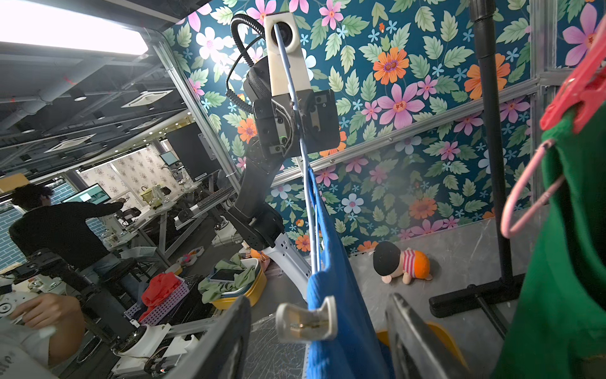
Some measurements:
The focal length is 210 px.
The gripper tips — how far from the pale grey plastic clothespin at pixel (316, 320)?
1.3 centimeters from the fingertips.
